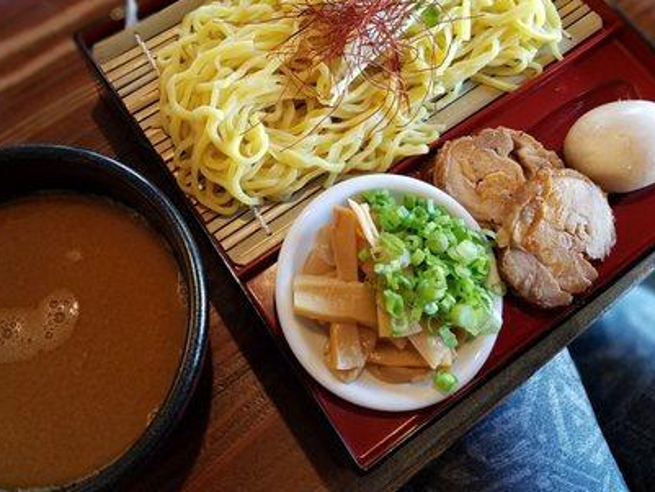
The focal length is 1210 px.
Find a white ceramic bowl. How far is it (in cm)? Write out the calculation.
Pixel: (316, 334)
Edge pixels: (327, 190), (399, 411)
Span in pixels = √((399 − 327)² + (411 − 190)²) = 232 px
Real span ≈ 9.9 cm
Depth = focal length × real span ÷ span in pixels = 1210 × 9.9 ÷ 232 = 51.6 cm
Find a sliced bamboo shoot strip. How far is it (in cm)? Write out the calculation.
Pixel: (334, 299)
Edge pixels: (293, 291), (376, 309)
Span in pixels = √((376 − 293)² + (309 − 291)²) = 85 px
Real span ≈ 3.6 cm
Depth = focal length × real span ÷ span in pixels = 1210 × 3.6 ÷ 85 = 51.2 cm
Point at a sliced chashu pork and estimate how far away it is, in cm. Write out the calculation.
Pixel: (556, 236)
Edge pixels: (534, 303), (575, 170)
Span in pixels = √((575 − 534)² + (303 − 170)²) = 139 px
Real span ≈ 6.2 cm
Depth = focal length × real span ÷ span in pixels = 1210 × 6.2 ÷ 139 = 54.0 cm
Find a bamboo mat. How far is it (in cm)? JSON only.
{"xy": [280, 214], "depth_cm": 56.4}
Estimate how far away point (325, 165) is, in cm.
56.1
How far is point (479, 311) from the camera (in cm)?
51.1
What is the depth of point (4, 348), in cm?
48.0
